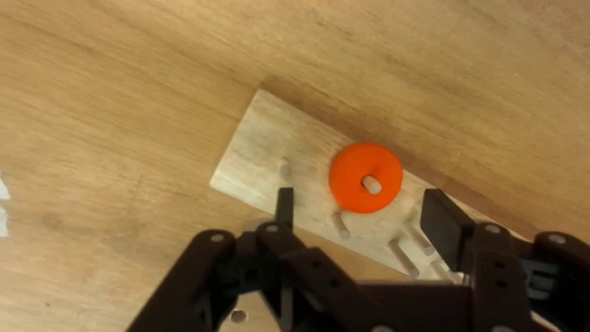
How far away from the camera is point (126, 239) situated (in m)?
0.18

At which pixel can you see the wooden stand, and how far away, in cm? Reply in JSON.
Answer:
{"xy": [251, 152], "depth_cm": 17.2}

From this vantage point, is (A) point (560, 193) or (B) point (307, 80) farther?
(A) point (560, 193)

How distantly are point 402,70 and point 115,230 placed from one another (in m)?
0.17

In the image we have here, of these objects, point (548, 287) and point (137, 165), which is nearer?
point (548, 287)

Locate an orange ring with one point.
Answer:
(345, 178)

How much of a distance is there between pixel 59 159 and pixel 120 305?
8.7 cm

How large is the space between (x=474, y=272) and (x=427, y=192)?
0.07m

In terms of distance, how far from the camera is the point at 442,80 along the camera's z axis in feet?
0.59

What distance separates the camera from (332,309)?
0.08 metres

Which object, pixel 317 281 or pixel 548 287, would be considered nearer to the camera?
pixel 317 281

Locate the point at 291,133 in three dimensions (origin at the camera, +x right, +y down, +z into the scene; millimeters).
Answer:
(-3, -18, 173)

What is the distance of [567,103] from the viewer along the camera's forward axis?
0.643 ft

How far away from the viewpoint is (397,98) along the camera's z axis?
178 millimetres

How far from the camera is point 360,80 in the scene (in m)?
0.17

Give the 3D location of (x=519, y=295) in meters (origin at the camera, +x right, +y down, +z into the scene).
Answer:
(0.054, 0.031, 0.082)

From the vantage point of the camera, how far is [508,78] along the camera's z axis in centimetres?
18.5

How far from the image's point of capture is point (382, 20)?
164 millimetres

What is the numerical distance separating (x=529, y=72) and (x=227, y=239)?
0.603 ft
